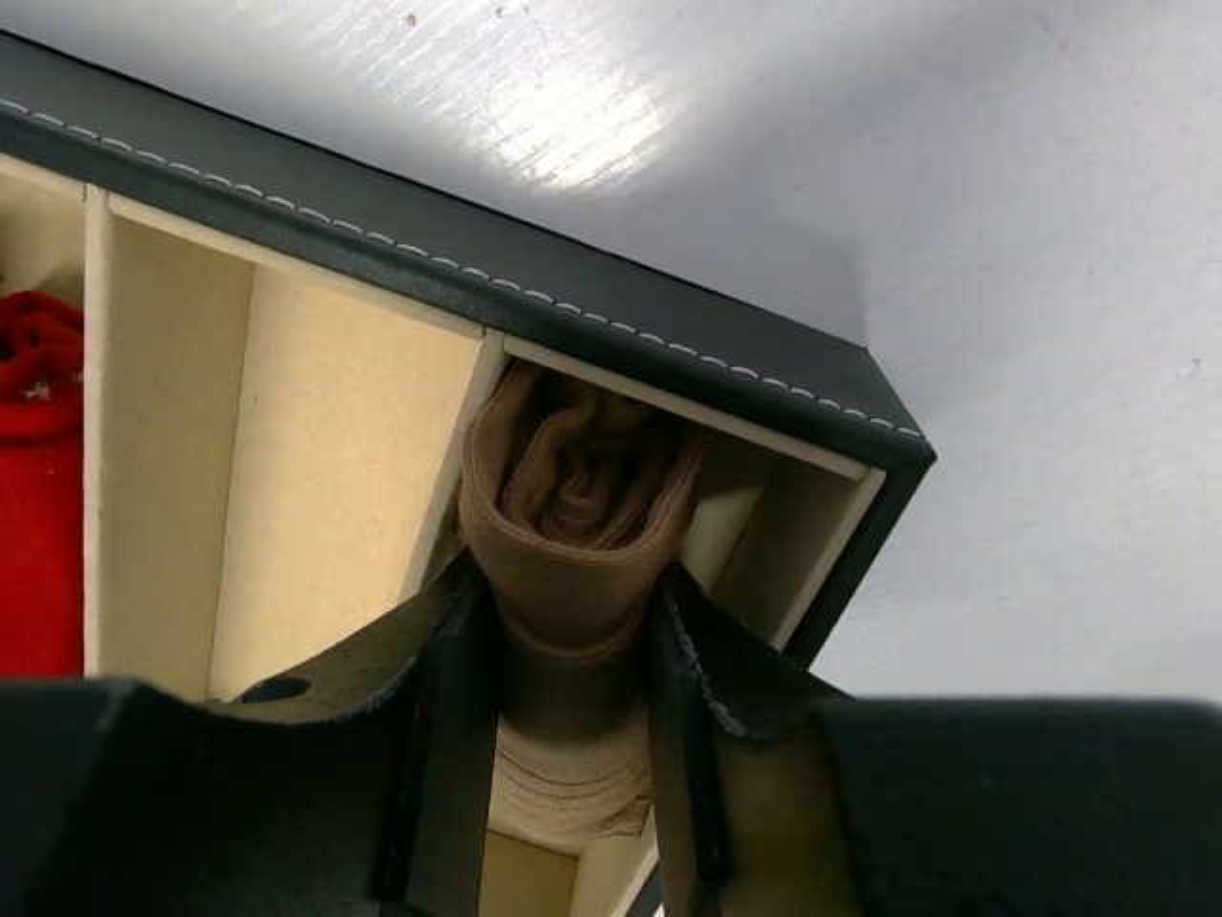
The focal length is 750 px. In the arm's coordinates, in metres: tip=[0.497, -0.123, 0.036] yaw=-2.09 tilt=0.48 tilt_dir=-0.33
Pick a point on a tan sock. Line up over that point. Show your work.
Tan sock: at (579, 472)
Spot straight below the gripper: (578, 552)
Error right in the image: about 0.003 m
Error up in the image: about 0.027 m
Image right, in the arm's axes = (cos(yaw), sin(yaw)) = (cos(-2.09), sin(-2.09)) = (-0.496, -0.868)
Image up, in the arm's axes = (-sin(yaw), cos(yaw)) = (0.868, -0.496)
Move = error right * image right + error up * image up = 0.003 * (-0.496, -0.868) + 0.027 * (0.868, -0.496) = (0.022, -0.016) m
Goal = tip + move = (0.497, -0.123) + (0.022, -0.016) = (0.519, -0.139) m
Distance to move = sqrt(0.022^2 + (-0.016)^2) = 0.027 m
Lined up to begin with (within 0.02 m)? 0.027 >= 0.02, so no
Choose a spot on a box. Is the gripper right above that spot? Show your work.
Box: at (302, 316)
Spot straight below the gripper: (578, 552)
Error right in the image: about -0.060 m
Error up in the image: about 0.042 m
Image right, in the arm's axes = (cos(yaw), sin(yaw)) = (cos(-2.09), sin(-2.09)) = (-0.496, -0.868)
Image up, in the arm's axes = (-sin(yaw), cos(yaw)) = (0.868, -0.496)
Move = error right * image right + error up * image up = -0.060 * (-0.496, -0.868) + 0.042 * (0.868, -0.496) = (0.066, 0.031) m
Goal = tip + move = (0.497, -0.123) + (0.066, 0.031) = (0.563, -0.092) m
Distance to move = sqrt(0.066^2 + 0.031^2) = 0.073 m
Lined up (within 0.02 m)? 0.073 >= 0.02, so no
